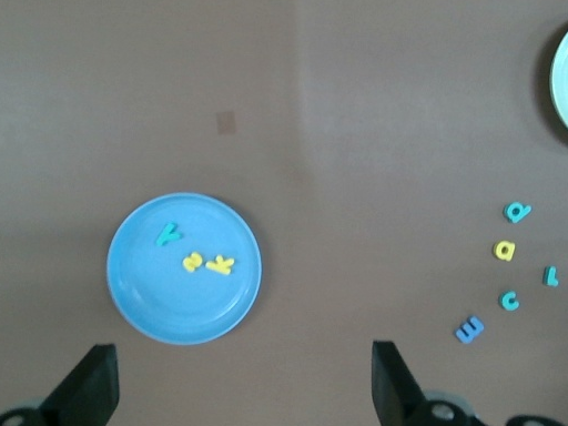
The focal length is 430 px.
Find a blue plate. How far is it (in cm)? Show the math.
Pixel: (173, 304)
Edges: (108, 269), (261, 269)
Span in pixels = 261 - 108 = 153 px
Actual span ≈ 19.8 cm
Depth = focal length * actual span / span in pixels = 430 * 19.8 / 153 = 55.6 cm
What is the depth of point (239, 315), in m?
0.56
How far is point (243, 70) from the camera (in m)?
0.57
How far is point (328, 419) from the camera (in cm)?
60.0
